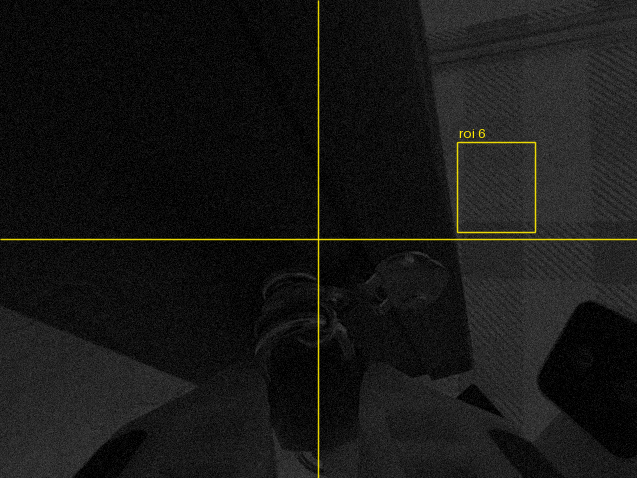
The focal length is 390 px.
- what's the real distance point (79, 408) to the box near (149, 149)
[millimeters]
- 118 millimetres
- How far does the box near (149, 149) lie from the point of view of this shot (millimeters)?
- 52 millimetres
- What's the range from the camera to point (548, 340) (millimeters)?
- 550 millimetres
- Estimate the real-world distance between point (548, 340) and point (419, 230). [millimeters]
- 593 millimetres
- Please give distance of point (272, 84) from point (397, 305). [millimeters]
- 55 millimetres
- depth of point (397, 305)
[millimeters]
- 84 millimetres
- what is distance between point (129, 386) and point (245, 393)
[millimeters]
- 95 millimetres
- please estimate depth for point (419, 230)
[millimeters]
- 70 millimetres
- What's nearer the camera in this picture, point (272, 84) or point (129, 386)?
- Point (272, 84)
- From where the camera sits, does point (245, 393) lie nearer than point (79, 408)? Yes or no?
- Yes
